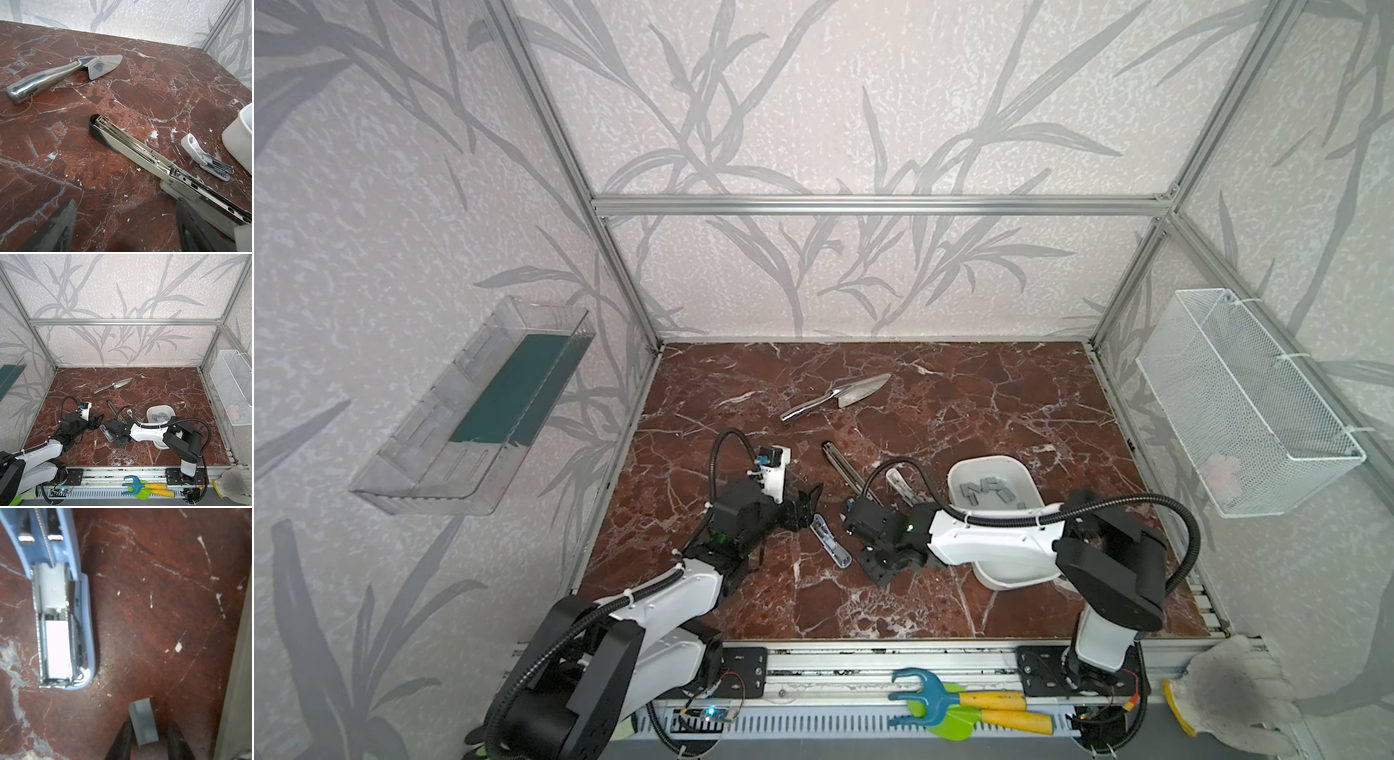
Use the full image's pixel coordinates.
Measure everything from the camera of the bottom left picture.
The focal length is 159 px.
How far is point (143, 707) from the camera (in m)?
0.095
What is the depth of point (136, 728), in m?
0.097
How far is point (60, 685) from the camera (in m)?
0.077
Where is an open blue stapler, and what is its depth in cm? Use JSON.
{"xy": [57, 643], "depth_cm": 7.6}
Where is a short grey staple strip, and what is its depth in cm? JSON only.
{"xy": [144, 722], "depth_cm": 9.6}
